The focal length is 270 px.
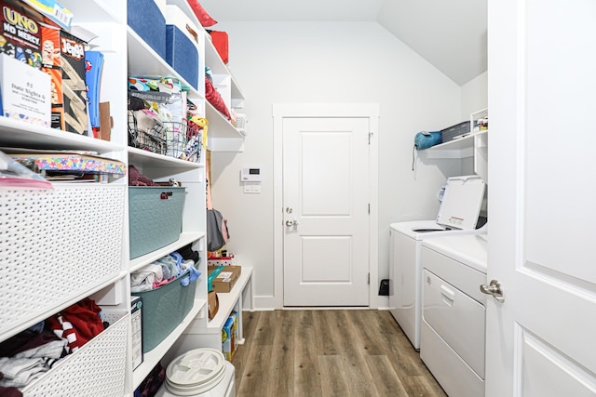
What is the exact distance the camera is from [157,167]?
1.46 meters

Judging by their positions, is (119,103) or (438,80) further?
(438,80)

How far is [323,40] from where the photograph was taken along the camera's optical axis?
273 cm

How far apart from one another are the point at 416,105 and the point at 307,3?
56.5 inches

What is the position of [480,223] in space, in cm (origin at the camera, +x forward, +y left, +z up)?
(226, -153, -21)

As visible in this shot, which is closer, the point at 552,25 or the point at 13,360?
the point at 13,360

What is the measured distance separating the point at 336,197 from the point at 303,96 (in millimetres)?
1093

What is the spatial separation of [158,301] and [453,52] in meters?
2.96

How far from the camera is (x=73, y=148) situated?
77 centimetres

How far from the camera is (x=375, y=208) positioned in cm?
278

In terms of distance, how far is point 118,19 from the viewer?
2.71 feet

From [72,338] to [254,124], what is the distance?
2365 mm

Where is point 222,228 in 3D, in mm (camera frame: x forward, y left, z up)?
(2143, 603, -237)

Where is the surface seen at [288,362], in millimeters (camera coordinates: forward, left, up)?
(1945, 71, -1183)

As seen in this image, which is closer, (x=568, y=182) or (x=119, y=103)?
(x=568, y=182)

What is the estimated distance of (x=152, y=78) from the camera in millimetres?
1200

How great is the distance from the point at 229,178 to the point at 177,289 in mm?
1710

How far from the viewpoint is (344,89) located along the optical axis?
2762 millimetres

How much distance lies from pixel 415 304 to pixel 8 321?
2.16m

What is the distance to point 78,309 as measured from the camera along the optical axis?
29.3 inches

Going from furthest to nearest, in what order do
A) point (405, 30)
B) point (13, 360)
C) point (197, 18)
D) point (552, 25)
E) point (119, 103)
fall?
point (405, 30) → point (197, 18) → point (119, 103) → point (552, 25) → point (13, 360)

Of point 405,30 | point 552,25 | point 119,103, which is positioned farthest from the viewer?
point 405,30

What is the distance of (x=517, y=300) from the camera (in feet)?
2.68
